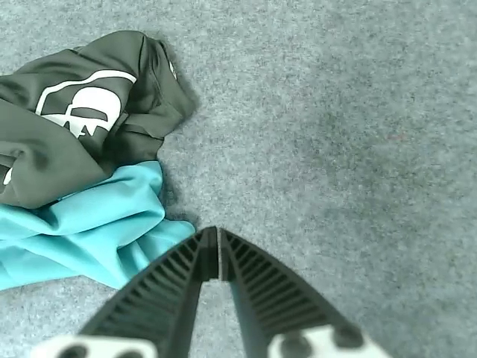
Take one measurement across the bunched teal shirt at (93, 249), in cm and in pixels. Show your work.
Actual size: about 7.2 cm
Edges: (76, 193), (104, 283)
Apparent size = sqrt((104 - 76)^2 + (283 - 193)^2) = 94 px
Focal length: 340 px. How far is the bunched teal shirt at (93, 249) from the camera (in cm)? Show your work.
Distance = focal length * actual size / apparent size = 340 * 7.2 / 94 = 26.0 cm
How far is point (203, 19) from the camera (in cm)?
30.8
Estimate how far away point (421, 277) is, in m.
0.264
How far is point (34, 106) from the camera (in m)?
0.260
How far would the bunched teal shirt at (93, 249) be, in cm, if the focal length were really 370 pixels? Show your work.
Distance = focal length * actual size / apparent size = 370 * 7.2 / 94 = 28.3 cm
